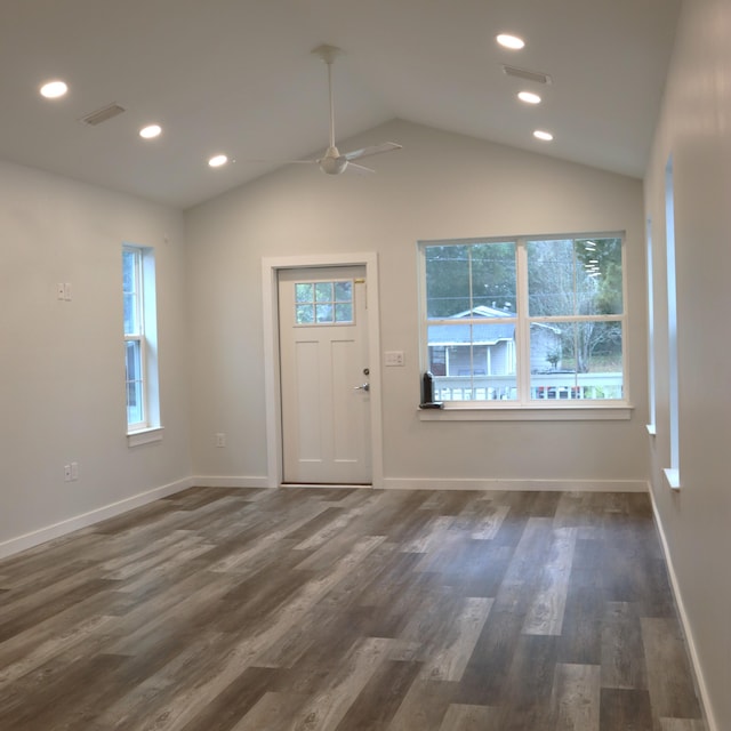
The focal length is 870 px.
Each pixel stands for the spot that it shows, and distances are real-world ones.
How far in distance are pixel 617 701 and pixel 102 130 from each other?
458 cm

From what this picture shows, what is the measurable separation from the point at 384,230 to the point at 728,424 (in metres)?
5.47

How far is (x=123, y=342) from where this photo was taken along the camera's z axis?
6910mm

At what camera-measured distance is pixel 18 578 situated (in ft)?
16.3

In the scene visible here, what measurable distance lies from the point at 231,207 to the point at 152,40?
310 centimetres

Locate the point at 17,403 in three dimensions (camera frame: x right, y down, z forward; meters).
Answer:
(-2.28, 0.25, 5.68)

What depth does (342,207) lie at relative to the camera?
7.61m

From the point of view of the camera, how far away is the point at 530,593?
4.42 m

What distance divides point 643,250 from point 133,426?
442cm

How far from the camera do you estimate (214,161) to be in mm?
6961

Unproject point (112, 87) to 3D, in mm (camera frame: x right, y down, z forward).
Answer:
(-1489, -1636, 5105)

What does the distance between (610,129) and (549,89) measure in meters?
0.74

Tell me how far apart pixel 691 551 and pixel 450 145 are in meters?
4.77

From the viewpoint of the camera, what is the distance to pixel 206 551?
5523 millimetres

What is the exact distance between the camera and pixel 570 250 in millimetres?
7293

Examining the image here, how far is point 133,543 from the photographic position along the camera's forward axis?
578cm

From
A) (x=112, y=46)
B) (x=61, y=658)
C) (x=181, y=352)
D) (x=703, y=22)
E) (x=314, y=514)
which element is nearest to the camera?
(x=703, y=22)

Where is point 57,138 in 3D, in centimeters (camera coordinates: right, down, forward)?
(-197, -145, 555)

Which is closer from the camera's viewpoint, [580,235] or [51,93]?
[51,93]

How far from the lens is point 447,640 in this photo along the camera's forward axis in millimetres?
3781

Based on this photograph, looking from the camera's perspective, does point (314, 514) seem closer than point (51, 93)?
No

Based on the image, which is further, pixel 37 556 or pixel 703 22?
pixel 37 556

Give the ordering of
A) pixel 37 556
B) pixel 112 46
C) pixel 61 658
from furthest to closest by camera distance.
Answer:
1. pixel 37 556
2. pixel 112 46
3. pixel 61 658
